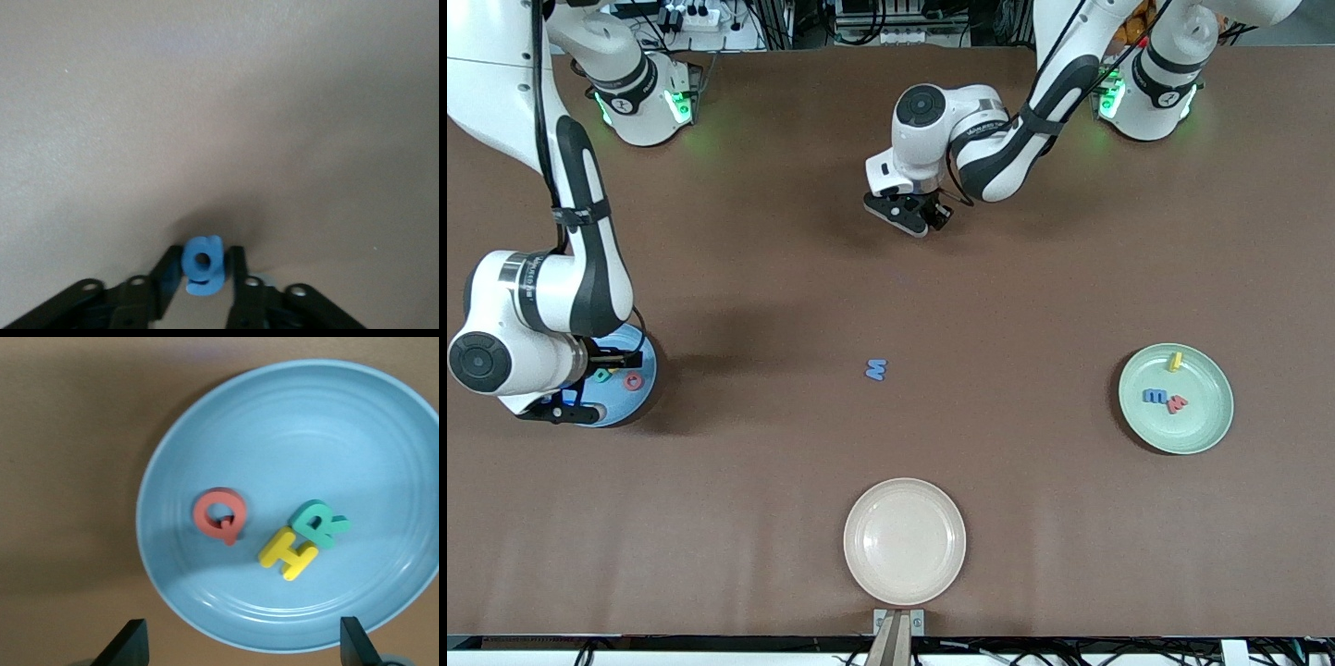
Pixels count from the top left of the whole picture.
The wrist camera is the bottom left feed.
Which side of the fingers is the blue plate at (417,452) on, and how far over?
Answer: right 0.102 m
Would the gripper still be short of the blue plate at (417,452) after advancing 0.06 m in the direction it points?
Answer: no
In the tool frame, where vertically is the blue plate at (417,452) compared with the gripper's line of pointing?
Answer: up 0.086 m
